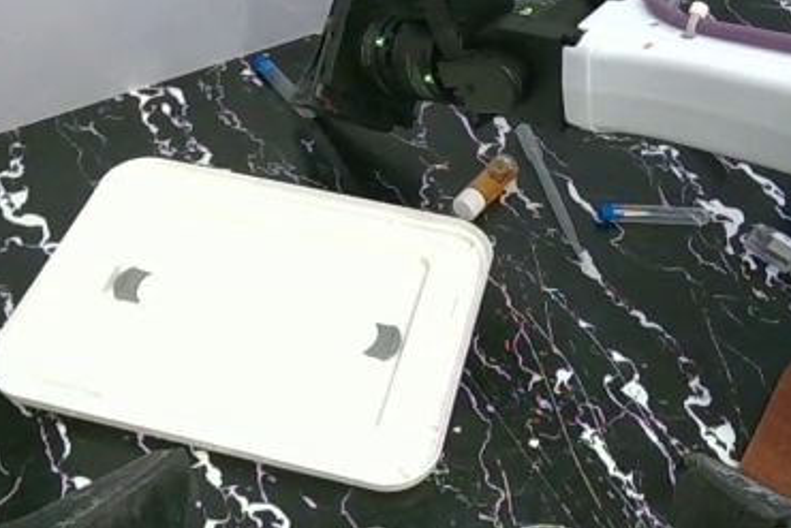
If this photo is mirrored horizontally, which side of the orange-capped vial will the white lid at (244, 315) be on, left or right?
right
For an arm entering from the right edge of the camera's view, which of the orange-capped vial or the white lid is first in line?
the orange-capped vial
